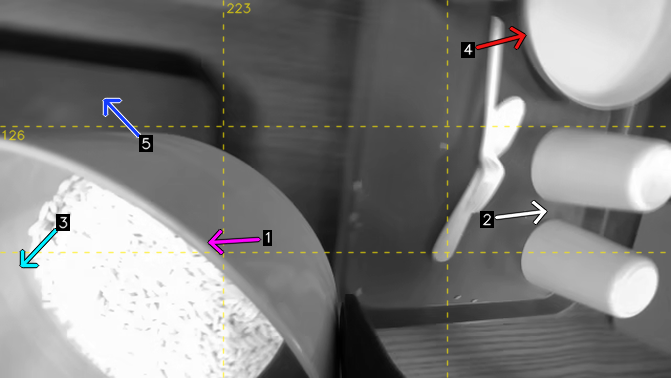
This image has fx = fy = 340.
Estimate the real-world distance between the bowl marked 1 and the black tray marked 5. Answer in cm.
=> Around 21 cm
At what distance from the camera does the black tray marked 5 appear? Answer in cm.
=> Around 22 cm
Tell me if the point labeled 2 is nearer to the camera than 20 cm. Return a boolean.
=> False
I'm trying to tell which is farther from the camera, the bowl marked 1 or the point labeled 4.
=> The point labeled 4
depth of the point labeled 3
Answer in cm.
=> Around 9 cm
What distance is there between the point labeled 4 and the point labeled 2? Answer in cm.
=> Around 17 cm
